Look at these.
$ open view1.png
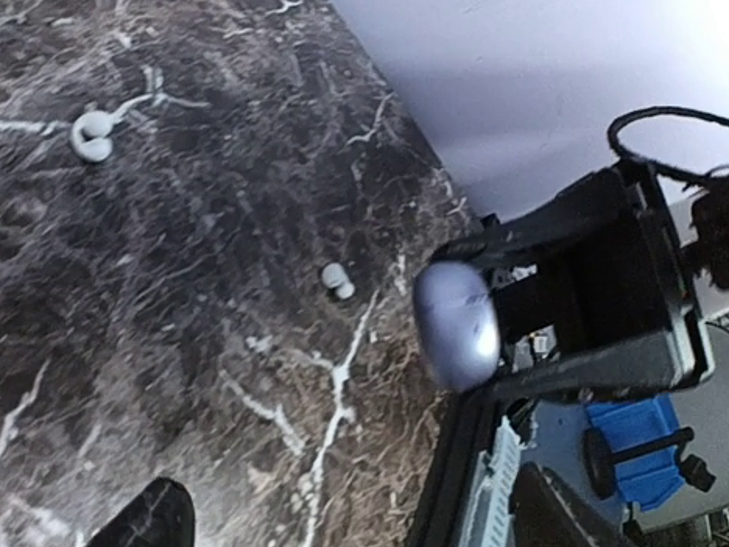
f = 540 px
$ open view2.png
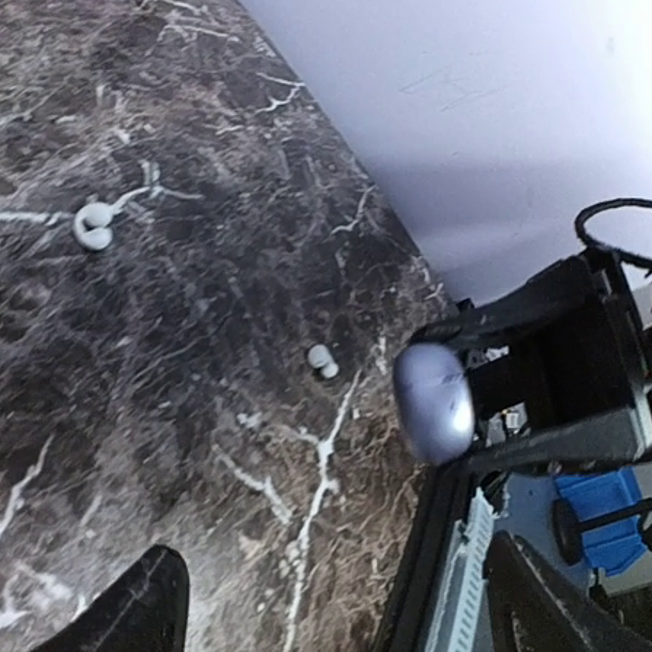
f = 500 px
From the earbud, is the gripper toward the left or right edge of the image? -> Right.
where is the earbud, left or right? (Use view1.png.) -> Left.
